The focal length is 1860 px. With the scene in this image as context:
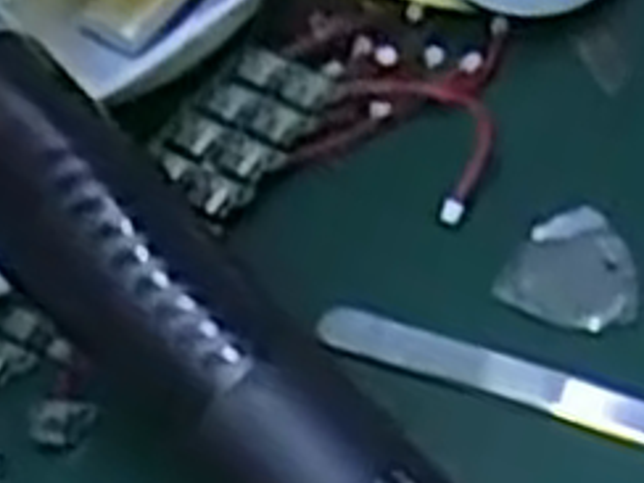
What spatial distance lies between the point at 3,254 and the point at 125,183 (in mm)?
29

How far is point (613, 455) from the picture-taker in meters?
0.385

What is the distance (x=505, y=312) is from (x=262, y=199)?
6.3 cm

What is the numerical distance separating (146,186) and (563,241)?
0.098 meters

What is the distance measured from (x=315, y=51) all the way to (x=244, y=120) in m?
0.030

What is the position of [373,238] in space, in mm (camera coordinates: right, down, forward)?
(12, -1, 423)

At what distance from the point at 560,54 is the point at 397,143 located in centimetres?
4.8

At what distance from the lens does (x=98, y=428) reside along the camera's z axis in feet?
1.307

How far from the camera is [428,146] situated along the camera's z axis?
1.438 ft

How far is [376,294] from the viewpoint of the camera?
0.412m

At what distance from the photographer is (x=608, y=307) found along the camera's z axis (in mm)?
410

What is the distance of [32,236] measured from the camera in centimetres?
37.5

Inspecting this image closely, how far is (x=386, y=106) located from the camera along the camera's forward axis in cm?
44.8

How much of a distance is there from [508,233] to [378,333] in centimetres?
4.1

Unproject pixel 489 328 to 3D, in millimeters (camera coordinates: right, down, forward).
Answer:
(37, 19, 406)

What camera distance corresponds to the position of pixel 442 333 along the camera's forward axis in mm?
405

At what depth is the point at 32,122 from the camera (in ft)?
1.254

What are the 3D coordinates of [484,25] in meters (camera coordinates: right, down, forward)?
(0.040, -0.053, 0.457)
